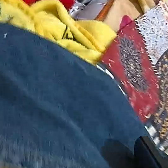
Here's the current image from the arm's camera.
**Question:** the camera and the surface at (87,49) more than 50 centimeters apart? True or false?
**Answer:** False

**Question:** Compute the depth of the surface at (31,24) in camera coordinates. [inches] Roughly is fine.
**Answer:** 8 inches

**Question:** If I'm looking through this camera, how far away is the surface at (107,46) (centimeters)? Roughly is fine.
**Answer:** 31 centimeters

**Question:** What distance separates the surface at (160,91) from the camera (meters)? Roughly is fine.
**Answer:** 0.43 meters

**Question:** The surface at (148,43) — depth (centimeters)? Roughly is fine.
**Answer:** 45 centimeters

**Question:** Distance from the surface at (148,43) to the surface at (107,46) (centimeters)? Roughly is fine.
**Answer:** 19 centimeters

